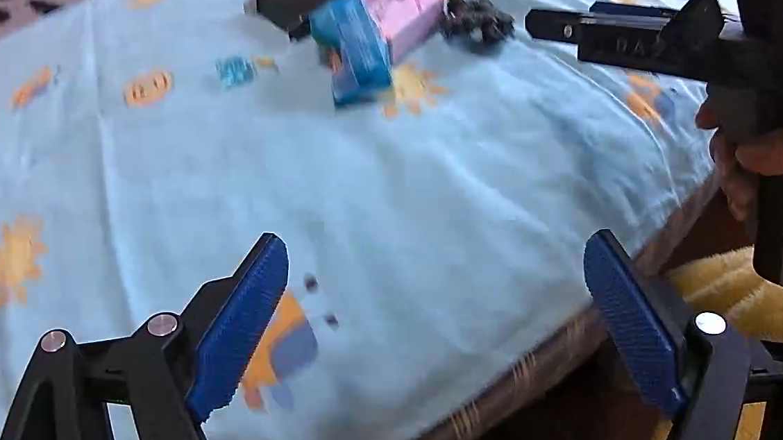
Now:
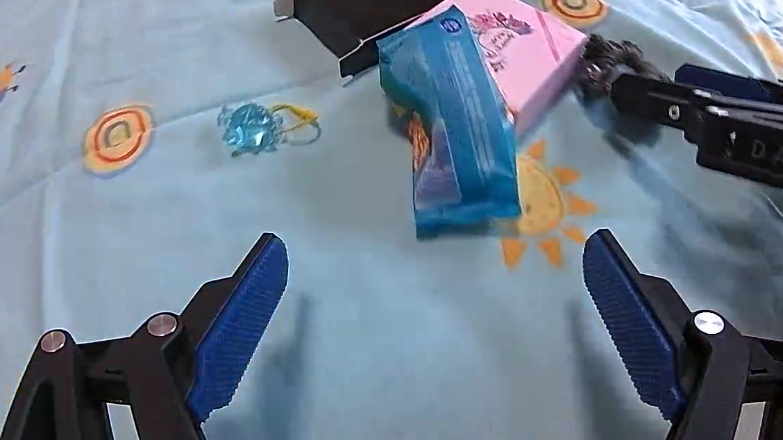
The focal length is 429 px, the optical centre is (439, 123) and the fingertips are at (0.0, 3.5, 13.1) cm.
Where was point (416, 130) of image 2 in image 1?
[333, 58]
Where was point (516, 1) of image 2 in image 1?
out of view
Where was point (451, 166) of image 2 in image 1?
[350, 66]
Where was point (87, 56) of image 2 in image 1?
[111, 52]
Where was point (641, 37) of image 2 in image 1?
out of view
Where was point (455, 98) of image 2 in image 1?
[350, 31]
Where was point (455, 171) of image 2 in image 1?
[352, 68]
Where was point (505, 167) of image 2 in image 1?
[381, 63]
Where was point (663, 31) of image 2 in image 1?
out of view
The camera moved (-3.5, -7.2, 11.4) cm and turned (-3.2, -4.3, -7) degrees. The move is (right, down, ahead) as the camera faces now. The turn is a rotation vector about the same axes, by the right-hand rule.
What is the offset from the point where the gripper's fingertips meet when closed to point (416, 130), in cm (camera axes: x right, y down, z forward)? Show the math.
Same point in image 1: (333, 58)
Lens distortion: small
With the camera's turn undone = (333, 58) rotated by (3.2, 4.3, 7) degrees = (376, 24)
Parallax in y = 24 - 130 = -106 px
Pixels from centre = 24 - 123 = -99 px
Depth = (focal length * move down - pixels from centre * move ahead) / parallax = (429 * (-7.2) - (-99) * 11.4) / (-106) = (-3088.8 - (-1128.6)) / (-106) = -1960.2 / (-106) = 18.5 cm
Right of the camera = (x - centre x) * depth / focal length = (416 - 439) * 18.5 / 429 = -1.0 cm
Down from the camera = (y - centre y) * depth / focal length = (130 - 123) * 18.5 / 429 = 0.3 cm
Offset = (right, down, depth) - fingertips = (-1.0, 0.3, 18.5) - (0.0, 3.5, 13.1) = (-1.0, -3.2, 5.4) cm
Would closing now pinch that exact spot? no
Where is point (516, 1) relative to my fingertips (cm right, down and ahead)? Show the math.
Same point in image 1: out of view, so can't triangulate
Depth by eye ≈ 22.7 cm
Right of the camera ≈ 4.2 cm
Down from the camera ≈ -6.7 cm
Offset = (right, down, depth) - fingertips = (4.2, -6.7, 22.7) - (0.0, 3.5, 13.1) = (4.2, -10.2, 9.6) cm
Would closing now pinch that exact spot? no
